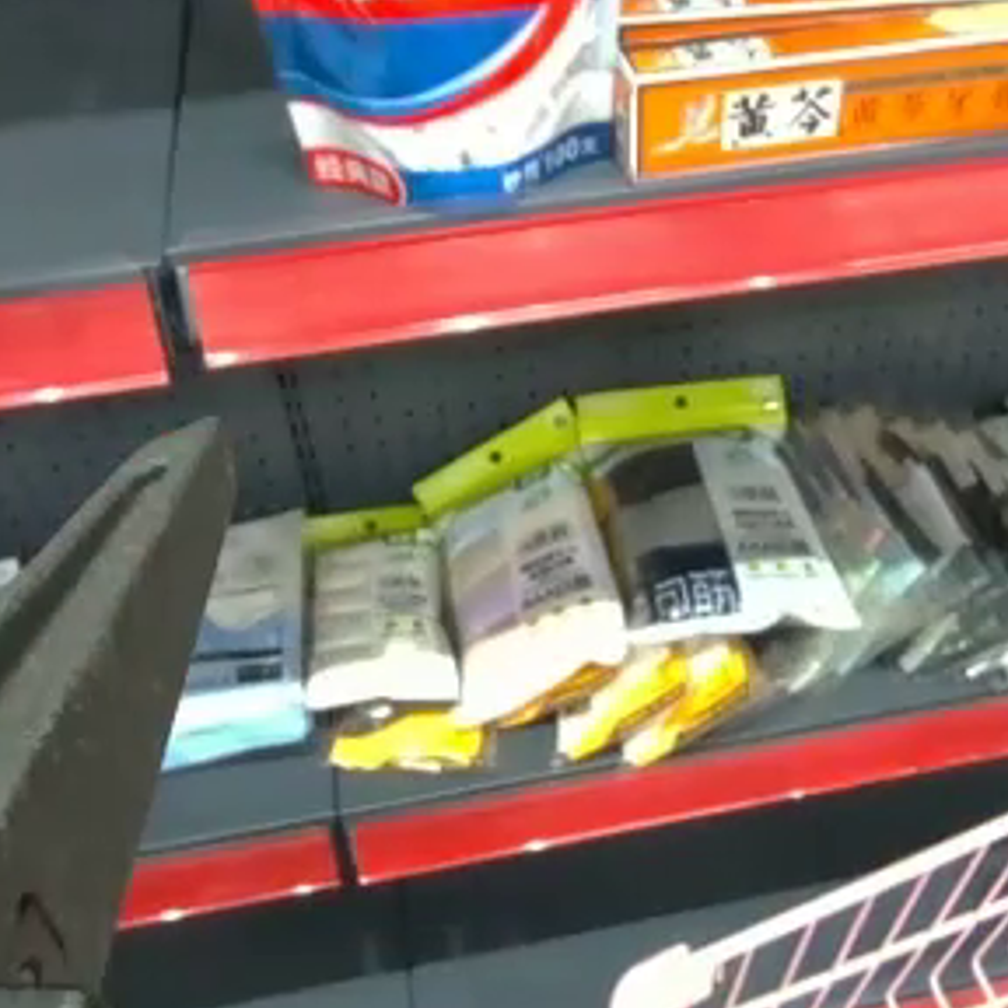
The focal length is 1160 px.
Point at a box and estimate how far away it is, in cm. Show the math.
Pixel: (810, 92)
Opposite edges: (838, 23), (854, 148)
Size in the image = √((854 - 838)² + (148 - 23)²) = 126 px
Real size ≈ 4.8 cm
Depth = focal length · real size / size in the image = 1160 · 4.8 / 126 = 44.2 cm
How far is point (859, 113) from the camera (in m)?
0.462
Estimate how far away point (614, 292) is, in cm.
45.8
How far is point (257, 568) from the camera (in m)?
0.820
